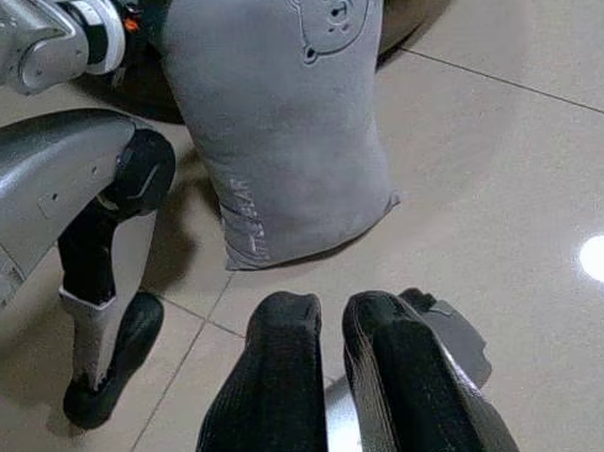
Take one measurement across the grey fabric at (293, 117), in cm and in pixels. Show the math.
True size ≈ 22.7 cm
Opposite edges: (186, 123), (374, 113)
Apparent size = sqrt((374 - 186)^2 + (123 - 113)^2) = 188 px
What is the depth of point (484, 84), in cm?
82.5
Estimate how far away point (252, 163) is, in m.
0.57
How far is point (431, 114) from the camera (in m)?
0.81
